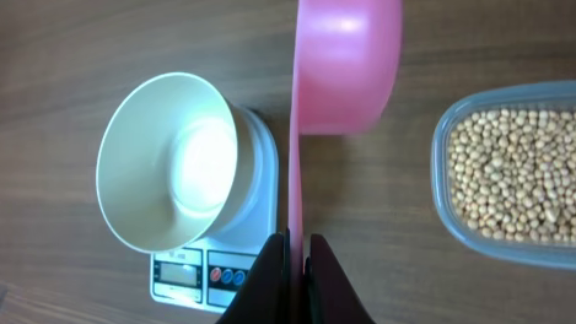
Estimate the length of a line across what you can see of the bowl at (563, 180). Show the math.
Physical span: about 12.3 cm
Edge pixels: (563, 81), (563, 268)
Span in pixels = 268 - 81 = 187 px
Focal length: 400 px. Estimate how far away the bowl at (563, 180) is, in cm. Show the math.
Depth = focal length * physical span / span in pixels = 400 * 12.3 / 187 = 26.3 cm
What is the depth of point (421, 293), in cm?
34.2
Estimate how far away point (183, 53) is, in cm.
52.9
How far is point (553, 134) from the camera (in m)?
0.289
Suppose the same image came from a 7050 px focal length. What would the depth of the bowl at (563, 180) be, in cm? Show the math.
Depth = focal length * physical span / span in pixels = 7050 * 12.3 / 187 = 463.7 cm
